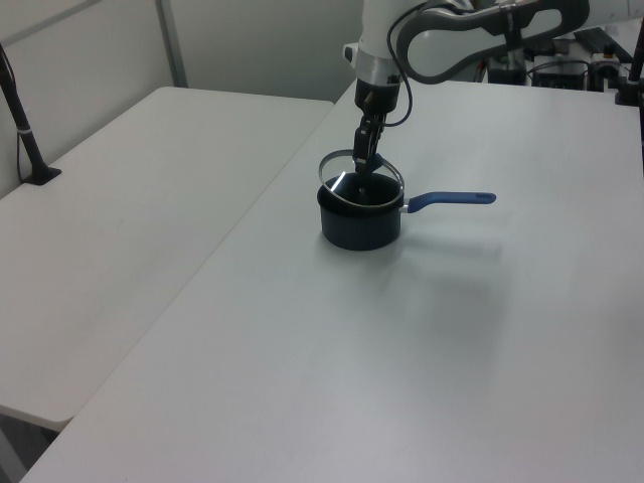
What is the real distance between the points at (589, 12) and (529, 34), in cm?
7.9
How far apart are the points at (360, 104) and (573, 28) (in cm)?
35.7
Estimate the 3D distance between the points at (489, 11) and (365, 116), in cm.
28.5
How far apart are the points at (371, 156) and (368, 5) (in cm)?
30.6
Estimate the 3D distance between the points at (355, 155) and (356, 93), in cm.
10.7
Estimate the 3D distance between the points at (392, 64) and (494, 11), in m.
0.20
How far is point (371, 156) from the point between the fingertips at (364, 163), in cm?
2.9
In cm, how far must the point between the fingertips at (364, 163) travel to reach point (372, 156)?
2.9
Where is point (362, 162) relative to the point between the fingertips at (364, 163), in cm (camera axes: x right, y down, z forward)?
-0.7, 0.4, -4.9
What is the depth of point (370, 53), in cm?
99.0
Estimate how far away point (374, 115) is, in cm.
105.2
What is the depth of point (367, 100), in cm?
104.0
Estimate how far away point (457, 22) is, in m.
0.85
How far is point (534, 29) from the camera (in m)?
0.83
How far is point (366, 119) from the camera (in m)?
1.06
